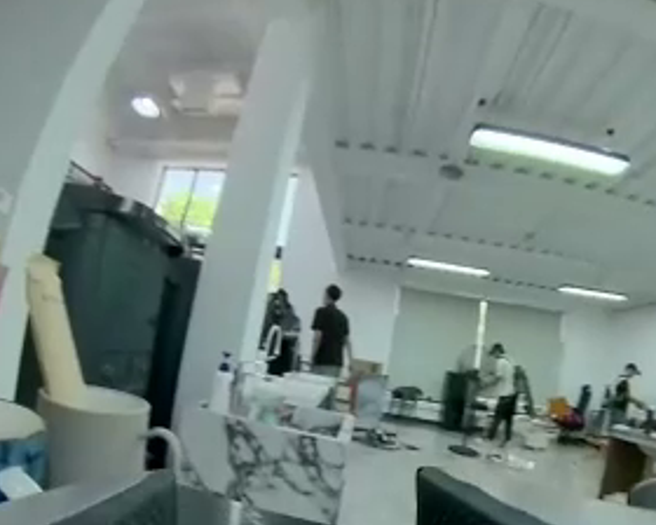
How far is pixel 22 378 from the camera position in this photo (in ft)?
2.217

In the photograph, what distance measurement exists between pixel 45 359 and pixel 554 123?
10.229 feet

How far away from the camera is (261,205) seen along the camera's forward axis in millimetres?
1416

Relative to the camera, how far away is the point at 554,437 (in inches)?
202.84

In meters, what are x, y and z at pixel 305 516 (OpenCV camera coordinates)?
(-0.046, 0.630, 0.747)

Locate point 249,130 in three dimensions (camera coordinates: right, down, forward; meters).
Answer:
(-0.341, -0.594, 1.518)

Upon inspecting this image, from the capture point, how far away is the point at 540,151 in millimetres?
2191

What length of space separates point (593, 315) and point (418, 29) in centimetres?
523.6

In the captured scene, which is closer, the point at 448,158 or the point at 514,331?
the point at 448,158

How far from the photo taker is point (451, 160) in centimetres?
316.2

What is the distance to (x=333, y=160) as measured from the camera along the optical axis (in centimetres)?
337.5

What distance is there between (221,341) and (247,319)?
129mm

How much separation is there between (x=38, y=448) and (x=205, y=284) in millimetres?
1268

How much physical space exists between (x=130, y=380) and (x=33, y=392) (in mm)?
319

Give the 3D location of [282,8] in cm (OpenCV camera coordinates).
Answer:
(-21.4, -132.6, 164.3)

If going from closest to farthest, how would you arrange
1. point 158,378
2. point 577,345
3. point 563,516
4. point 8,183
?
point 8,183
point 158,378
point 563,516
point 577,345

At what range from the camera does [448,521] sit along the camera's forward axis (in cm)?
6.6

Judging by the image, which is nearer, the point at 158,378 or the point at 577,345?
the point at 158,378

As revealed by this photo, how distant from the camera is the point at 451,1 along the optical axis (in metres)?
1.708

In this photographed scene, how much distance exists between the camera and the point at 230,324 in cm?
129.7

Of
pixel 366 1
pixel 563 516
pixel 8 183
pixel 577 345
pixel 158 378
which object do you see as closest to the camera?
pixel 8 183

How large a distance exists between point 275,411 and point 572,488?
363.7 centimetres

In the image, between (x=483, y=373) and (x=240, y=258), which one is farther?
(x=483, y=373)
